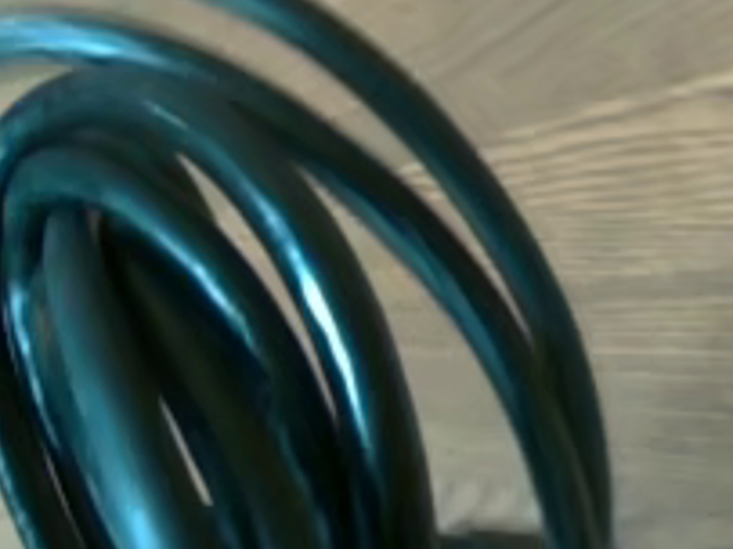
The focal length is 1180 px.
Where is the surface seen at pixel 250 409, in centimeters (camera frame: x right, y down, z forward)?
(-0.8, 0.9, 8.1)

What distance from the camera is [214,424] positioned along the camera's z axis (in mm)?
80

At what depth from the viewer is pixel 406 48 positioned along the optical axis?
24.56 inches

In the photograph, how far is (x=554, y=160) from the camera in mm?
514

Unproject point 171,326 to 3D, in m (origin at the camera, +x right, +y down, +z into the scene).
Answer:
(-0.014, 0.004, 0.085)

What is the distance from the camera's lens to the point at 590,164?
0.49 m

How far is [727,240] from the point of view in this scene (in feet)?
1.40

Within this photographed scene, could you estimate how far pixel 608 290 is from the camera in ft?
1.58

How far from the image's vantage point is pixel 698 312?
0.44 m

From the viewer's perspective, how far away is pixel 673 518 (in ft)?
1.47

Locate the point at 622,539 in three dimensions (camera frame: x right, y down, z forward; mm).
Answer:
(104, 107, 471)

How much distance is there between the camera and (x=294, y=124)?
100mm
